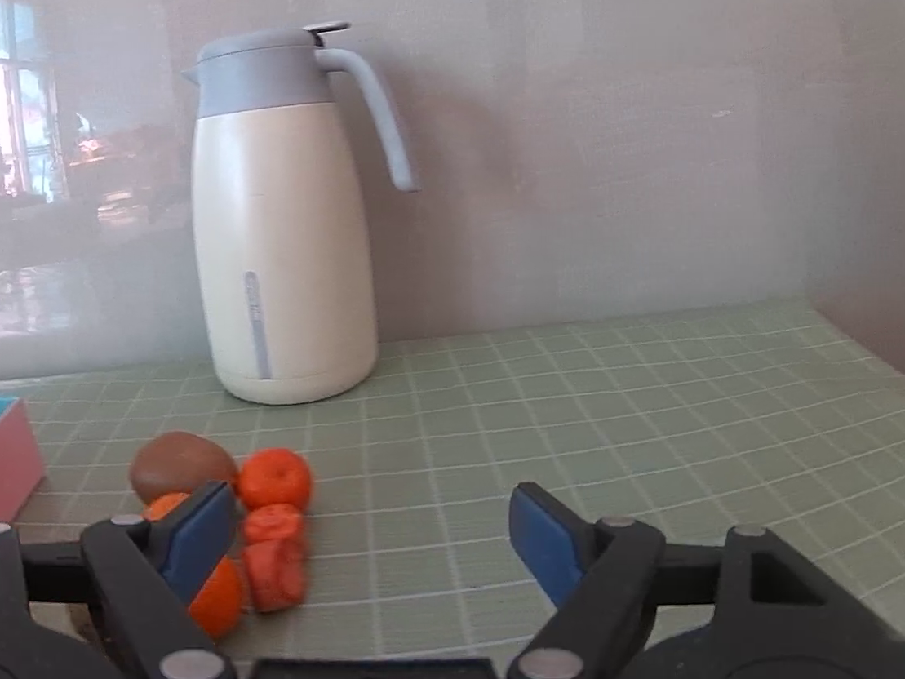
open gripper how much for the tangerine (centimeters)? Round it. Say it as you would aloud. Answer: Four centimetres.
Give me the range from the camera to the tangerine. Give it in centimeters. Round it. Say it as you would aloud. Answer: Thirty centimetres.
What's the range from the camera to the kiwi (centimeters)? Round it. Say it as you would aloud. Answer: Thirty centimetres.
